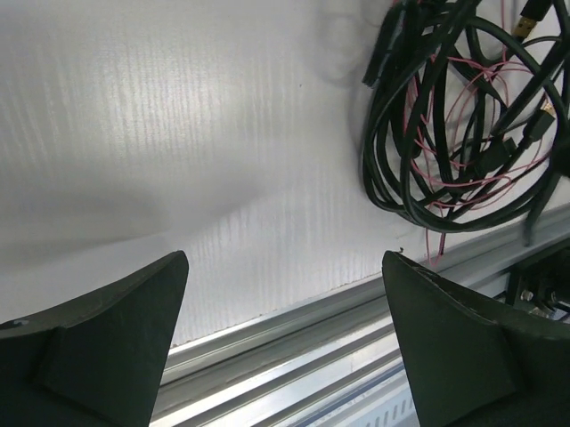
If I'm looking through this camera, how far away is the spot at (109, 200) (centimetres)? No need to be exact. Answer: about 15 cm
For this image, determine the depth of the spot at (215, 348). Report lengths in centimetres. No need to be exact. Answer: about 20 cm
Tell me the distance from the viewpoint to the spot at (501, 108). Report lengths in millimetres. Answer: about 262 mm
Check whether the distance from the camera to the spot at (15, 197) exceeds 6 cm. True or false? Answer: true
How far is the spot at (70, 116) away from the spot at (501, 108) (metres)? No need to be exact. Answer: about 0.28 m
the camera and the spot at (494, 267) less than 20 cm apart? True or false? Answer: false
